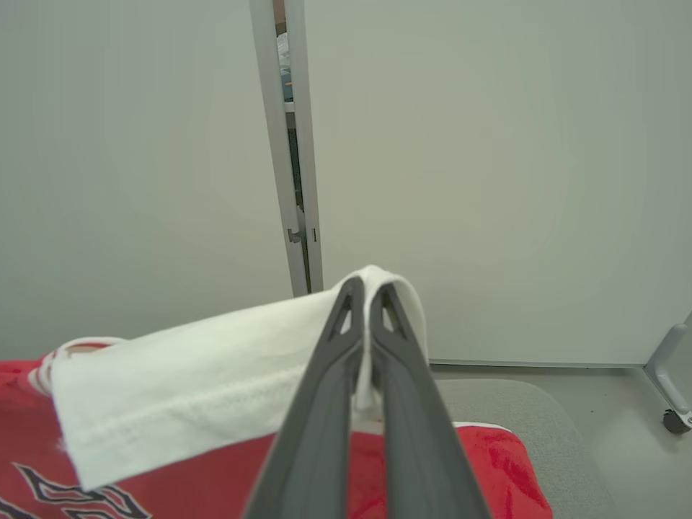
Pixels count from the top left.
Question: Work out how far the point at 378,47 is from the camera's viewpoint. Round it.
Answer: Maybe 25 in.

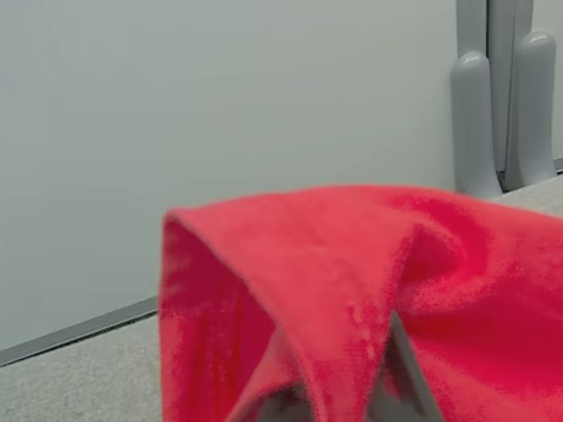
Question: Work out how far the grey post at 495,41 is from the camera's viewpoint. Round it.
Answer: Maybe 23 in.

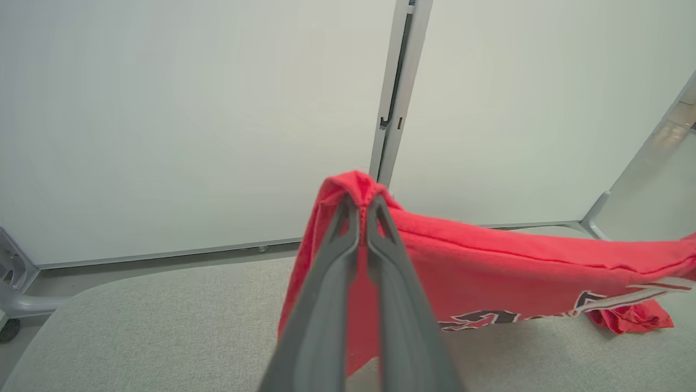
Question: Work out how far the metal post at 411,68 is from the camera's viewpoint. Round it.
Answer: Maybe 26 in.

